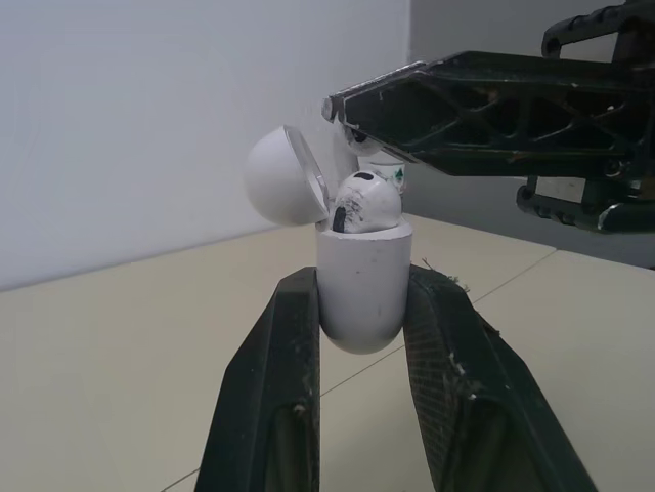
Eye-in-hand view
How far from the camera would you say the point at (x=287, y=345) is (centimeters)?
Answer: 6.6
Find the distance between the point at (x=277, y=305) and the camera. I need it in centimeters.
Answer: 7.6
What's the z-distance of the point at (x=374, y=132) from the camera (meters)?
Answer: 0.088
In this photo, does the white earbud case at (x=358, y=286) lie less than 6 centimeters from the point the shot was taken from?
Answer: No.
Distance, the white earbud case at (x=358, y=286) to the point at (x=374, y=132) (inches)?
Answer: 1.3
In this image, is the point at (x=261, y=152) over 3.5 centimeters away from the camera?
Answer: Yes.
